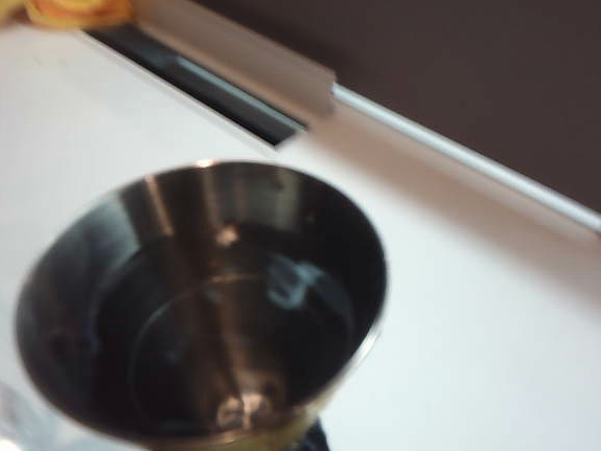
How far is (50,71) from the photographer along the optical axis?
1.833 feet

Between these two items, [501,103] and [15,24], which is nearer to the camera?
[501,103]

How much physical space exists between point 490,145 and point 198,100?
327 millimetres

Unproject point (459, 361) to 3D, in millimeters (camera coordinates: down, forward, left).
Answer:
(100, 354, -117)

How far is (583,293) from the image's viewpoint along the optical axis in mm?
416

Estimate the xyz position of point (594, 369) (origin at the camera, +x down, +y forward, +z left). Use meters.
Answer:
(0.109, 0.363, -0.221)

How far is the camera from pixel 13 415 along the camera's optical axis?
28.9 centimetres

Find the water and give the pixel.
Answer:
(239, 332)

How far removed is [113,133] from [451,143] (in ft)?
1.23

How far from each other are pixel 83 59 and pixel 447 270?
1.639ft

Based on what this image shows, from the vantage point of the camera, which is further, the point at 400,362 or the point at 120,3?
the point at 120,3

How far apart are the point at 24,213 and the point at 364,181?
31.2 centimetres

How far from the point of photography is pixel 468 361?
355 mm

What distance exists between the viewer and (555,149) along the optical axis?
1.440ft

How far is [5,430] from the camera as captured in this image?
0.28m

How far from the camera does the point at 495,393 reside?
340 millimetres

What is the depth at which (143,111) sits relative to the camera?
526mm

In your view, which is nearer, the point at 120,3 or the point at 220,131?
the point at 220,131
